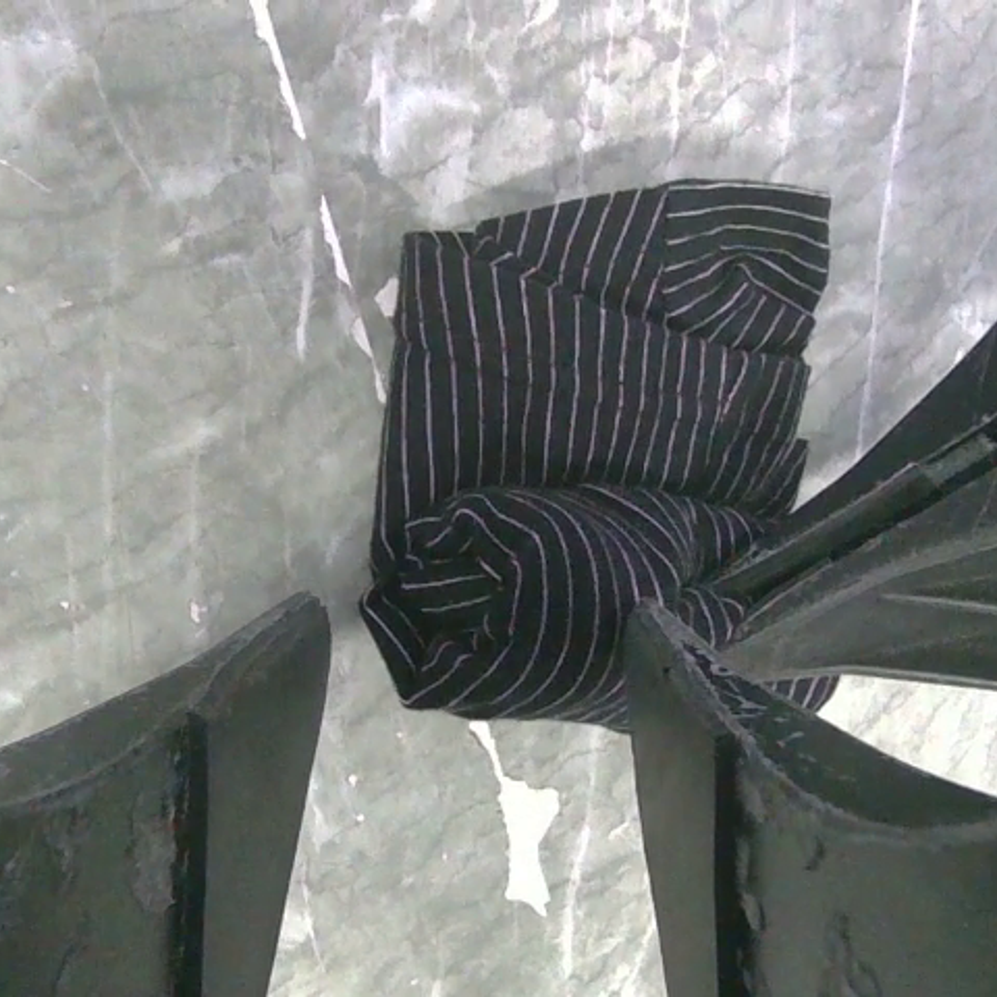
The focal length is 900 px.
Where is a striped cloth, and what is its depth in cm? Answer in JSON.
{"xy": [593, 455], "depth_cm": 18.9}
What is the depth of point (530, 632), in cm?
16.3
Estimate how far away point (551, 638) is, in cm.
16.3
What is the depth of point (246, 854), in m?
0.103
